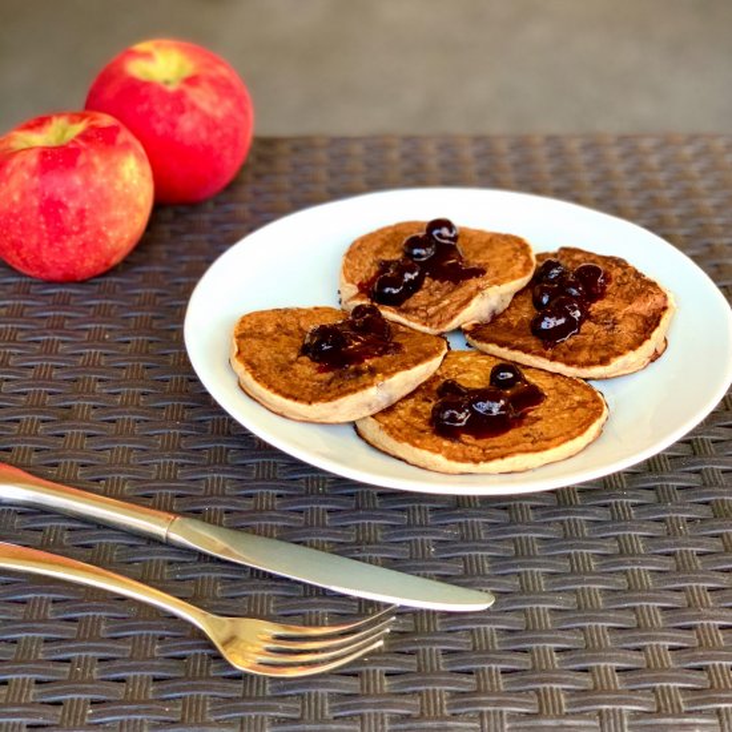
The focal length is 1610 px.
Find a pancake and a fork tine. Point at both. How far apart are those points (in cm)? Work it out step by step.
Pancake: at (499, 450), depth ≈ 56.8 cm
Fork tine: at (310, 667), depth ≈ 52.3 cm
Gap in the image plane ≈ 9.4 cm
Depth gap = 56.8 − 52.3 = 4.5 cm
Distance = √(gap in the image plane² + depth gap²) = √(9.4² + 4.5²) = 10.4 cm
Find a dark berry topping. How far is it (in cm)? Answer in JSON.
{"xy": [421, 265], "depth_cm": 66.5}
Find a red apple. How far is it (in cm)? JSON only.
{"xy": [180, 115], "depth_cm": 73.9}
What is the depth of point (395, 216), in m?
0.71
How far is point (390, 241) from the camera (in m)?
0.68
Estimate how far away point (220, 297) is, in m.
0.66
